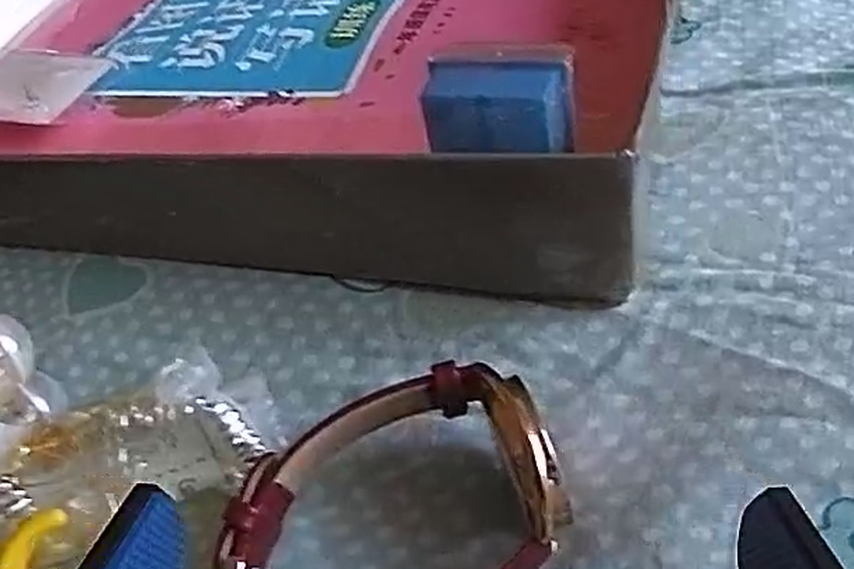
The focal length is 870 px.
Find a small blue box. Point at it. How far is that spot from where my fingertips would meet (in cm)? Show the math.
Where the fingertips would meet: at (467, 514), depth ~ 12.9 cm
Small blue box: at (503, 99), depth ~ 17.6 cm
Ahead = object depth - fingertip depth = 17.6 - 12.9 = 4.7 cm
Right of the fingertips ~ 0.8 cm
Down from the fingertips ~ -7.3 cm
Straight-line distance = sqrt(ahead**2 + right**2 + down**2) = sqrt(4.7**2 + 0.8**2 + (-7.3)**2) = 8.7 cm
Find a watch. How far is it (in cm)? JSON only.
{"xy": [448, 391], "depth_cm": 16.7}
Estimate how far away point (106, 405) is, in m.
0.184
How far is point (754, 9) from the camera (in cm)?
27.0
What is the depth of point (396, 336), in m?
0.203
